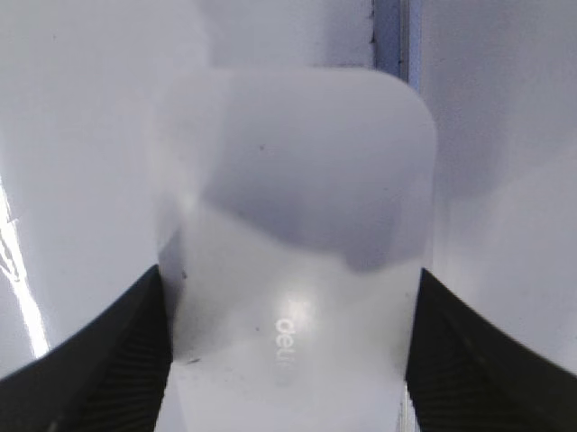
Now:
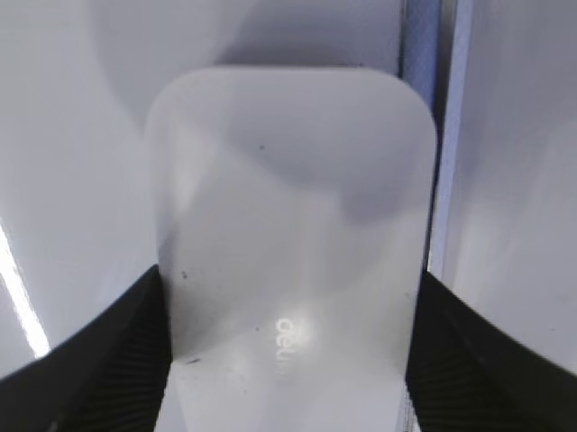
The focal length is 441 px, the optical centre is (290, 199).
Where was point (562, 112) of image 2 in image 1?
[504, 142]
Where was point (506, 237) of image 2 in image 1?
[474, 239]
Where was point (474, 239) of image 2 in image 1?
[449, 241]
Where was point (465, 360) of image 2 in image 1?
on the gripper
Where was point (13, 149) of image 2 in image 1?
[118, 168]
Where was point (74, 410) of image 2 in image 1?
on the gripper
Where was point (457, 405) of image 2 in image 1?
on the gripper
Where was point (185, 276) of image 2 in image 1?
moved
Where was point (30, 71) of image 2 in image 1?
[136, 115]
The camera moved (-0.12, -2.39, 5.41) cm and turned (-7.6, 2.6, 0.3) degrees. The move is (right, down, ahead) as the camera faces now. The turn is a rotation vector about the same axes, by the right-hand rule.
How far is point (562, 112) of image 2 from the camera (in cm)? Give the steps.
Match in image 1: (504, 142)
Lens distortion: small
With the camera's turn undone = (504, 142) rotated by (7.6, -2.6, -0.3) degrees = (485, 82)
Shift in x = 485 - 562 = -77 px
Pixels from centre = 485 - 290 = 195 px
Depth = (focal length * move right - pixels from centre * move ahead) / shift = (441 * (-0.12) - 195 * 5.41) / (-77) = (-52.92 - 1054.95) / (-77) = -1107.87 / (-77) = 14.4 cm
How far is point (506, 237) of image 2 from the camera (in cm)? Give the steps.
Match in image 1: (474, 239)
Lens distortion: small
With the camera's turn undone = (474, 239) rotated by (7.6, -2.6, -0.3) degrees = (450, 179)
Shift in y = 179 - 237 = -58 px
Pixels from centre = 179 - 199 = -20 px
Depth = (focal length * move down - pixels from centre * move ahead) / shift = (441 * (-2.39) - (-20) * 5.41) / (-58) = (-1053.99 - (-108.2)) / (-58) = -945.79 / (-58) = 16.3 cm
